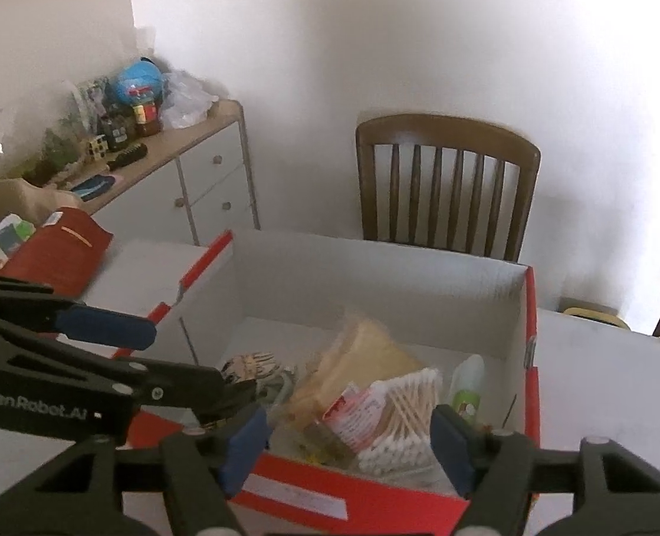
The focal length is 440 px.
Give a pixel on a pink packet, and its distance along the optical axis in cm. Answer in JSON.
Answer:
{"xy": [354, 415], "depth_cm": 25.7}

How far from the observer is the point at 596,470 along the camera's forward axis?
6.6 centimetres

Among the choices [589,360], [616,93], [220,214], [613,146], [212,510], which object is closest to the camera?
[212,510]

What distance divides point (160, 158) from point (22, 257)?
0.448 meters

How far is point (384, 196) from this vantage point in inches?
45.80

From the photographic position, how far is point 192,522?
5.7cm

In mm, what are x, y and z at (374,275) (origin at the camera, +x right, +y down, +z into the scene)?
(39, 7, 386)

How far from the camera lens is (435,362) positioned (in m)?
0.393

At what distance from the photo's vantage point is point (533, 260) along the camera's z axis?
3.724 feet

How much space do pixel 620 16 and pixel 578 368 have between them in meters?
0.851

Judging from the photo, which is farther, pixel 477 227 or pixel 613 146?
pixel 477 227

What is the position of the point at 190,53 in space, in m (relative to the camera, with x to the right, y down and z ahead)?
(-0.404, -0.625, 1.118)

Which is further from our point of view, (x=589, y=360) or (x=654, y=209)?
(x=654, y=209)

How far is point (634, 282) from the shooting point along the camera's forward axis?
3.437ft

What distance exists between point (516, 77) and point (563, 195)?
12.90 inches

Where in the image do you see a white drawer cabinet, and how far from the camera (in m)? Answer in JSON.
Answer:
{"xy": [195, 183], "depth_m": 1.023}

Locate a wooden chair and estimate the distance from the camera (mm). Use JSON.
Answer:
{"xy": [447, 131], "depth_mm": 997}

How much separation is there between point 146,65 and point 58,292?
33.87 inches

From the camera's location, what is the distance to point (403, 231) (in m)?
1.197

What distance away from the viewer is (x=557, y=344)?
39.8cm

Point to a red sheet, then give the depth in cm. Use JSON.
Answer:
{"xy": [57, 253], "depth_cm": 53.0}
